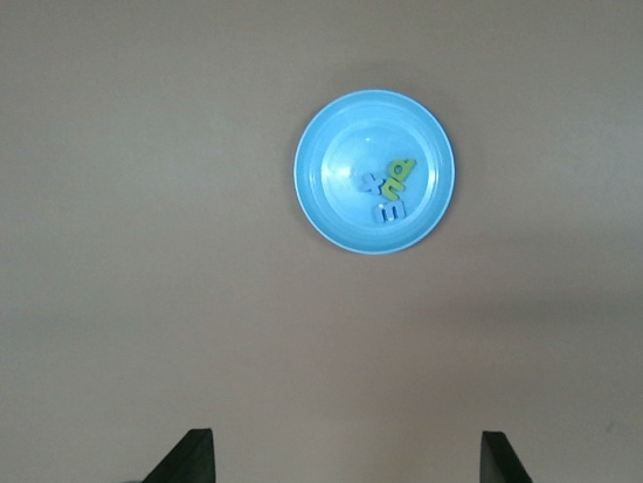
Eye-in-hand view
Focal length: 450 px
Operator: The blue plate: how wide in mm? Just the number.
Robot: 201
Operator: Estimate depth: the blue plate. Report lengths in mm. Just the number.
Robot: 579
